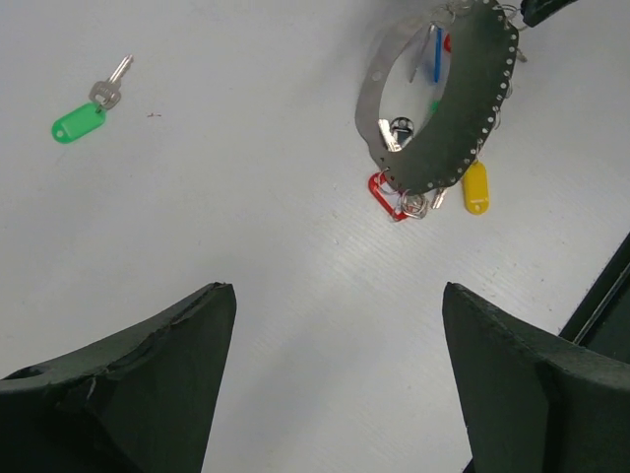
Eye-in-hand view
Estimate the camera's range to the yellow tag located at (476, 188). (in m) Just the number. 0.374
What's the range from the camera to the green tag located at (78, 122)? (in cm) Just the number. 38.5
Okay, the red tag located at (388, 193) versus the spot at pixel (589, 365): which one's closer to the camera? spot at pixel (589, 365)
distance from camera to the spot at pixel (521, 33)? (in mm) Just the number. 389
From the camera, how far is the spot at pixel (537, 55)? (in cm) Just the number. 38.8
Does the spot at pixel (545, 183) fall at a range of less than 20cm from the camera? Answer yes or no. no
